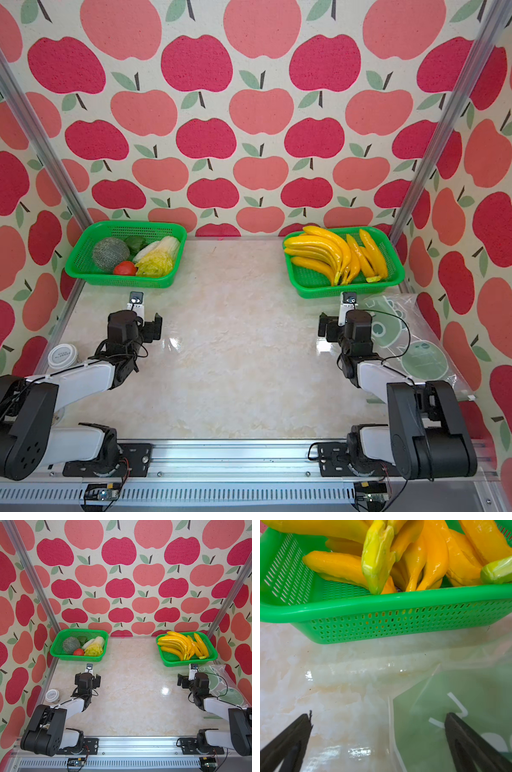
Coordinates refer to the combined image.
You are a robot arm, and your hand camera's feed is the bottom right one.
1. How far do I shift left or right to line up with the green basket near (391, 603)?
1.3 cm to the right or so.
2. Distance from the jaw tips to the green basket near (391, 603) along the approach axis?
5.6 cm from the fingertips.
